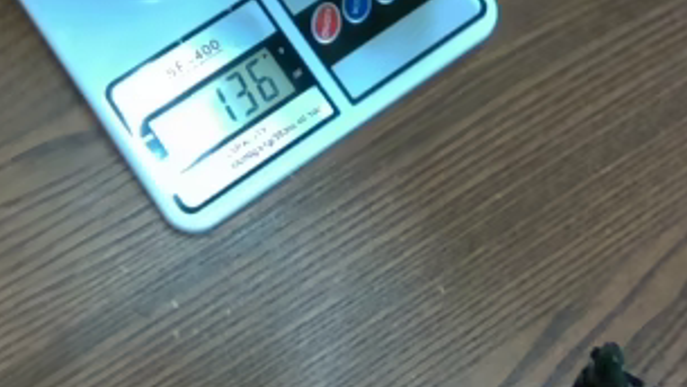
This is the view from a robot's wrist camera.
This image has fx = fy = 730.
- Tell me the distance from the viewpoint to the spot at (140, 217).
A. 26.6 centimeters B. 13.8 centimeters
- A
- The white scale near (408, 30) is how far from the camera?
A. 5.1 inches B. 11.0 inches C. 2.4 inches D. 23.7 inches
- B
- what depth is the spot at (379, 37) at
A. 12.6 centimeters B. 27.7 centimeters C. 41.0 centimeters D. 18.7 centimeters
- B
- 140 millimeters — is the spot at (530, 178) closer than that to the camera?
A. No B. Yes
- A
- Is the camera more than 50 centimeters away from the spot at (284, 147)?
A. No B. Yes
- A
